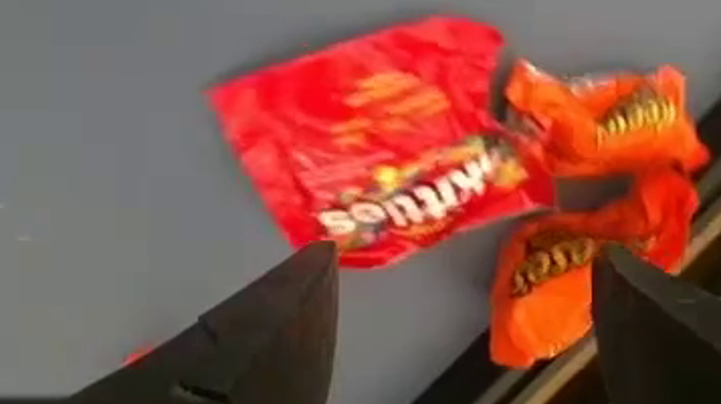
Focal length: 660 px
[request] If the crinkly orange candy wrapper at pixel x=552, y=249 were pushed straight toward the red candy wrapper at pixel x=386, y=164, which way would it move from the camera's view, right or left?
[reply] left
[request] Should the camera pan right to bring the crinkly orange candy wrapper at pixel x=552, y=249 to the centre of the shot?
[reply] yes
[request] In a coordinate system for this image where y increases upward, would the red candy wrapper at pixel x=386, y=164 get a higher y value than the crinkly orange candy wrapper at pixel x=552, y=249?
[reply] yes
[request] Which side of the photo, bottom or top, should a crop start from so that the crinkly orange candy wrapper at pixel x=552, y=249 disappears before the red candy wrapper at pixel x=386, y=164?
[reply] bottom
